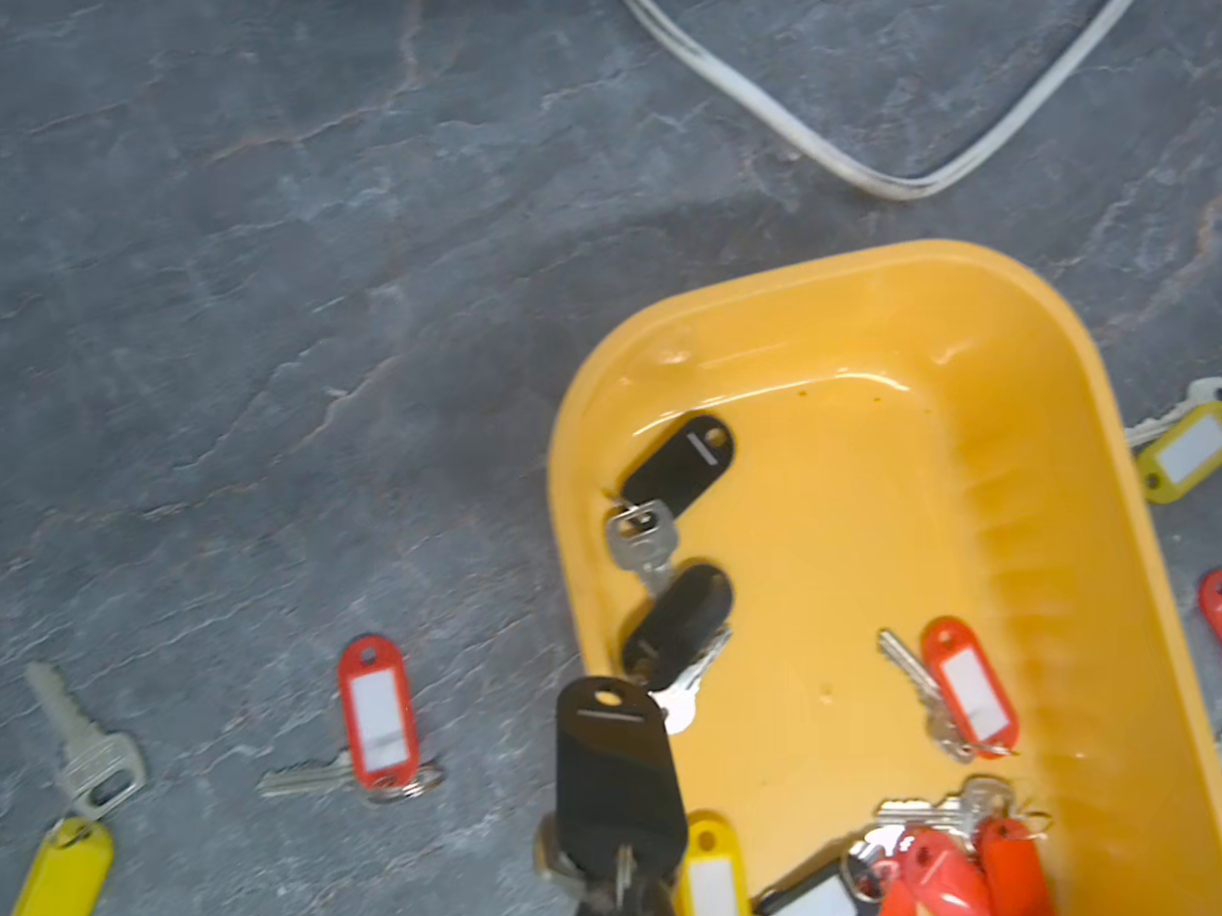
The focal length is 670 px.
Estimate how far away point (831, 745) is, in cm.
24.2
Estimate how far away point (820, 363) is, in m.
0.251
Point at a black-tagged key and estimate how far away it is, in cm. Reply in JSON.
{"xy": [690, 611], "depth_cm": 23.7}
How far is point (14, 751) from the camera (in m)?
0.221
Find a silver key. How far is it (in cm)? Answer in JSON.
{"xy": [101, 775], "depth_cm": 22.1}
